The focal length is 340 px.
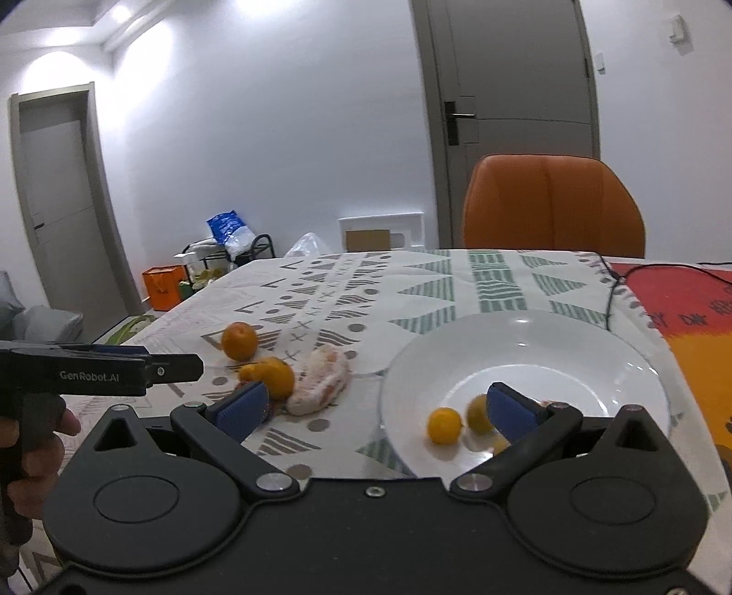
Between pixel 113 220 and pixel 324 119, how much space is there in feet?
6.05

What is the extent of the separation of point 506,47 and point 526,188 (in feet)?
3.72

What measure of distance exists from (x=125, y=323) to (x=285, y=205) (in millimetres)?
1711

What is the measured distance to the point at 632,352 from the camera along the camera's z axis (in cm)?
21.1

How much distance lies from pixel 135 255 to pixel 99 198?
0.58 m

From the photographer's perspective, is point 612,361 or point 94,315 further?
point 94,315

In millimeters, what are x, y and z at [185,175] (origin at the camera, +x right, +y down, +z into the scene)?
(-1284, -862, 1948)

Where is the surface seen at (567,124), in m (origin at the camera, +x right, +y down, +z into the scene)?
(0.951, -0.877, 1.326)

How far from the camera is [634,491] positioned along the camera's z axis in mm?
43

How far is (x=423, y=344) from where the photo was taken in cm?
27.5

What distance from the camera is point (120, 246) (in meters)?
2.11

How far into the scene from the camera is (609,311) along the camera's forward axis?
320mm

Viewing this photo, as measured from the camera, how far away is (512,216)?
727mm

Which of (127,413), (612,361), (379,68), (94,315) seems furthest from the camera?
(94,315)

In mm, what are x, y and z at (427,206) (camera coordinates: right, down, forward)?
(273, -495, 1712)

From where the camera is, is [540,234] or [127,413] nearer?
[127,413]

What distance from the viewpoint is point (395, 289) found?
0.46 m

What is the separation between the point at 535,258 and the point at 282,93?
68.18 inches

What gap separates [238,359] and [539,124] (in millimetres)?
1684

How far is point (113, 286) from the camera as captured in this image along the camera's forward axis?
217.8 centimetres

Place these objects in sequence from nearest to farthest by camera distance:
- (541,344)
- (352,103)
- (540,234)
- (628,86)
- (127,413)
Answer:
(127,413)
(541,344)
(540,234)
(628,86)
(352,103)

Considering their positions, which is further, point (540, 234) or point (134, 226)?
point (134, 226)

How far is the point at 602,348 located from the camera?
0.772 ft
